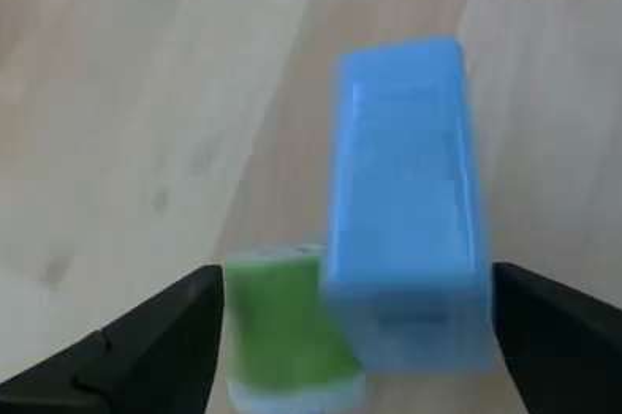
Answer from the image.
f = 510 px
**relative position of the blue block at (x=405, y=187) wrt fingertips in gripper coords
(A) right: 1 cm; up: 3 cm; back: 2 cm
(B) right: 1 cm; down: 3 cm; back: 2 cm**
(A)

